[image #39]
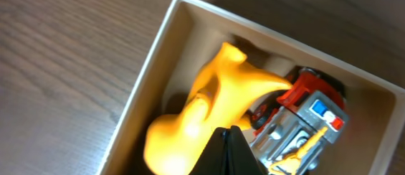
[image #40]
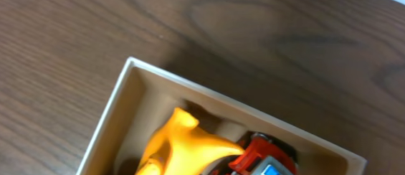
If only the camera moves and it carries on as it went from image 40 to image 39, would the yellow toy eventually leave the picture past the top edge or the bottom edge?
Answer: The top edge
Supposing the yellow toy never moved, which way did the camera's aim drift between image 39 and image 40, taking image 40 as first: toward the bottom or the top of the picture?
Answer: The bottom
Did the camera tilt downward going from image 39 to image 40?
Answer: No
